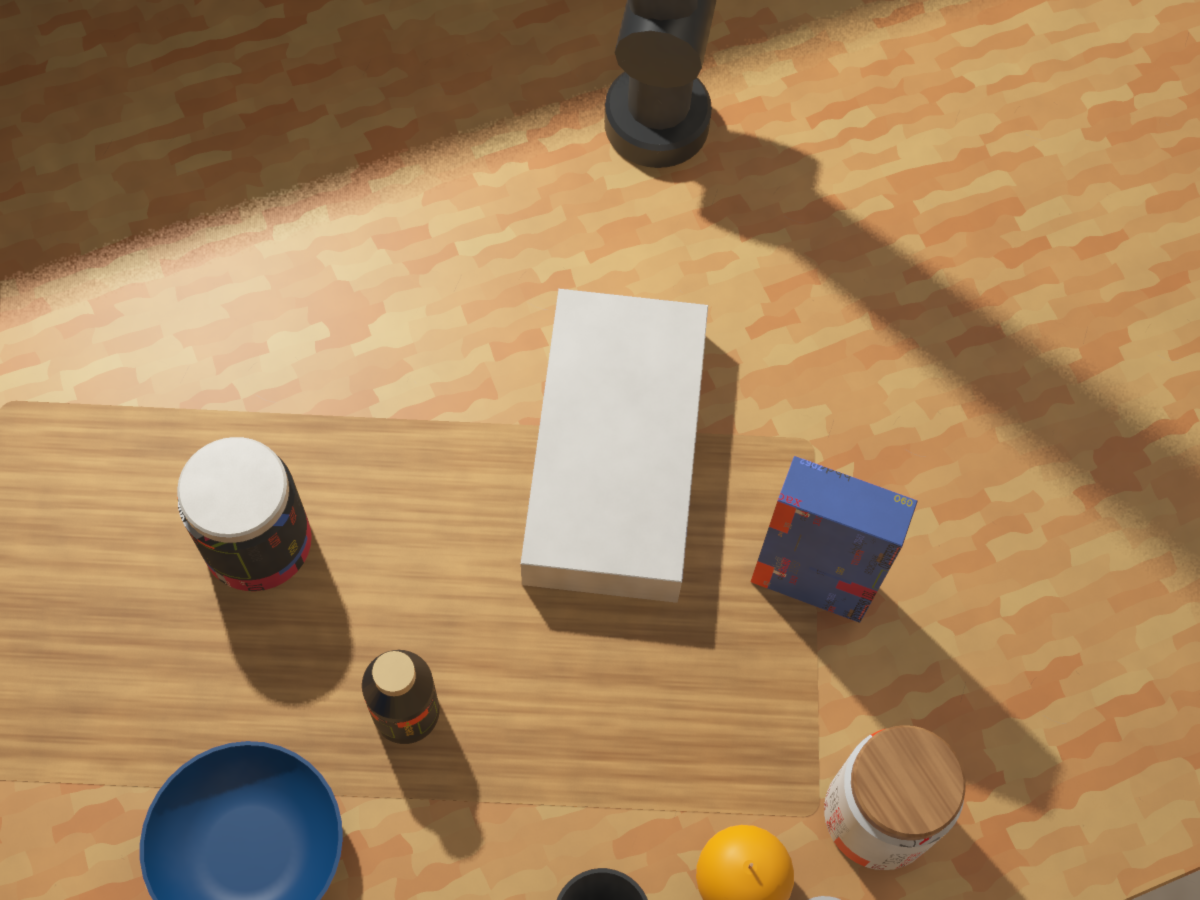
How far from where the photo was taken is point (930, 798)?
1151mm

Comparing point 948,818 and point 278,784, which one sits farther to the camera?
point 278,784

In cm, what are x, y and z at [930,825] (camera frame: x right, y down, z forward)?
(23.0, 26.1, 114.3)

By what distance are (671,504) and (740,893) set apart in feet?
1.007

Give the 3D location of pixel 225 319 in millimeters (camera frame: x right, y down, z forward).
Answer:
(-324, -113, 1423)

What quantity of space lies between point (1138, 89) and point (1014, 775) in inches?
26.59

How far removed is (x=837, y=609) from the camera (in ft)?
4.326

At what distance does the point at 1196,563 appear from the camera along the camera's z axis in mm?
1356

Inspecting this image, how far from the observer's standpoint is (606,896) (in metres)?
1.187

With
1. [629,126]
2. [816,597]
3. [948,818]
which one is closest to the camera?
[948,818]

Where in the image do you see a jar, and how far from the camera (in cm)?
(895, 797), 115.0 cm

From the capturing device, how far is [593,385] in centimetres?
134.9

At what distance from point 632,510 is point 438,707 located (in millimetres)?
216

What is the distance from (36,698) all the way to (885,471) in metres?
0.709

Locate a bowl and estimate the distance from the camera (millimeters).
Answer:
[242,828], 1244 millimeters

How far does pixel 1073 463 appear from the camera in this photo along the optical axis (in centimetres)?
139.0

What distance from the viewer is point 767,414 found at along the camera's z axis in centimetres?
140.0

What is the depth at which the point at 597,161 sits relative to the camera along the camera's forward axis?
1.499 meters
